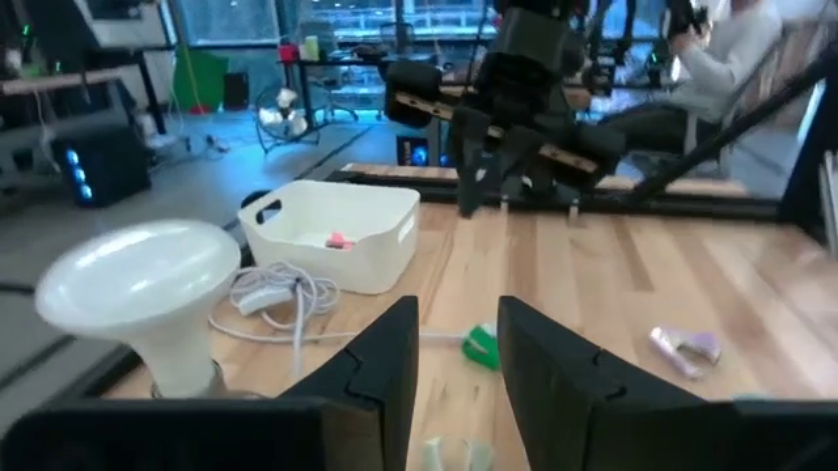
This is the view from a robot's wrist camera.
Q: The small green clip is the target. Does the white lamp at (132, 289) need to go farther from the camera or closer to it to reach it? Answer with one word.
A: farther
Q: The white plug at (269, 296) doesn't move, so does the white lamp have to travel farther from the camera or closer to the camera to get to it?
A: farther
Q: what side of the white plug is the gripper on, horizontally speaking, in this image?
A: right
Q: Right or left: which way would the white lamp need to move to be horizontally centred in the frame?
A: right
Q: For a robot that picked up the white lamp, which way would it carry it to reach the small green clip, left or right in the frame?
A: right
